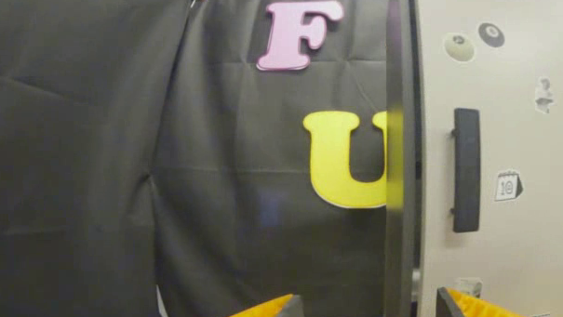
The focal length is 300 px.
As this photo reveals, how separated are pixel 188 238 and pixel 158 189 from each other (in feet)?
0.706

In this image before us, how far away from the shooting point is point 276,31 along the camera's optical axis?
1036mm

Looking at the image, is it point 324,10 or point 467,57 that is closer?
point 467,57

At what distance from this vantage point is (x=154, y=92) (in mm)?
979

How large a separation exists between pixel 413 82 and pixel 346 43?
0.704 metres

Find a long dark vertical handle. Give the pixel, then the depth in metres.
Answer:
(465, 169), 0.297 metres

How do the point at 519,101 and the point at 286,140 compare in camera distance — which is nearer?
the point at 519,101

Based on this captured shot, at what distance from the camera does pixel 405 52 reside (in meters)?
0.373

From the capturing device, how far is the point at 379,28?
37.64 inches

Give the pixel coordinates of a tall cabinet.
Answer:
(408, 179)

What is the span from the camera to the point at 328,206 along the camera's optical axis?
2.921 feet

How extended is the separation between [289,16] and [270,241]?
3.035ft

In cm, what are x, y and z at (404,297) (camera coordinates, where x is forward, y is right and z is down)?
(35.2, 15.8, 22.7)

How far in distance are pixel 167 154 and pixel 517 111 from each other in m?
1.006

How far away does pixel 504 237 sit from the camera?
11.71 inches

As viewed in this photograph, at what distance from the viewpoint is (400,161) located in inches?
15.36

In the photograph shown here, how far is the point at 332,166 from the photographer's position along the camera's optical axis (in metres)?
0.893

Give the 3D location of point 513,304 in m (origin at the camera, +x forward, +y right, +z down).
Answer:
(0.282, 0.308, 0.253)
